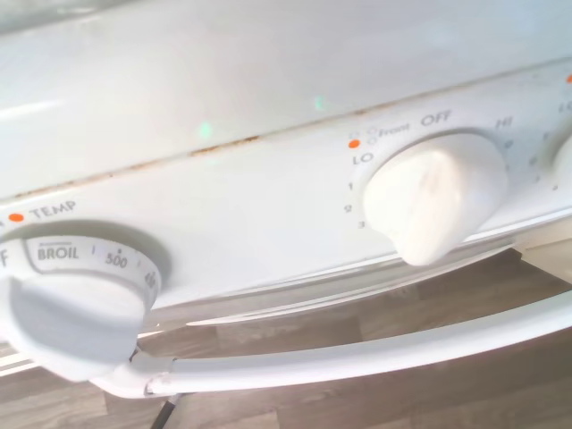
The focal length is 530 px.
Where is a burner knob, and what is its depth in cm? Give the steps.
Pixel: (434, 196)
Edges: (383, 234), (493, 144)
Size in pixels = sqrt((493 - 383)^2 + (234 - 144)^2) = 142 px
Actual size ≈ 4.9 cm
Depth = focal length * actual size / size in pixels = 530 * 4.9 / 142 = 18.3 cm
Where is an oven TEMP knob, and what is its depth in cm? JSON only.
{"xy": [75, 303], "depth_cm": 17.0}
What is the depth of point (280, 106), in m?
0.150
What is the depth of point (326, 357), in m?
0.271
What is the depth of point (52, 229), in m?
0.169
